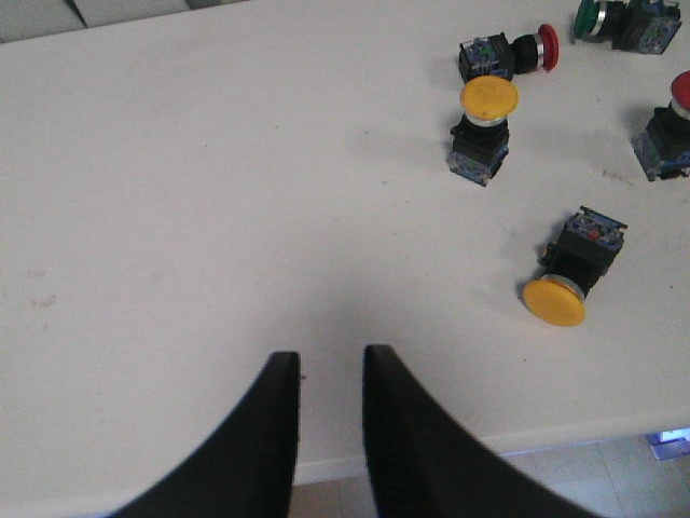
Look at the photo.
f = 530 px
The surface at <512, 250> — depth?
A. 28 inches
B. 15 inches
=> B
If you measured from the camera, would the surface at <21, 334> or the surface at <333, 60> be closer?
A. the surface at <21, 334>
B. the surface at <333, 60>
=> A
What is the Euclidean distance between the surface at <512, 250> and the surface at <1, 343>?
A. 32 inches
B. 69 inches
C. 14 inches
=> C
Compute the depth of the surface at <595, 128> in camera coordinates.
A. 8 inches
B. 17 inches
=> B
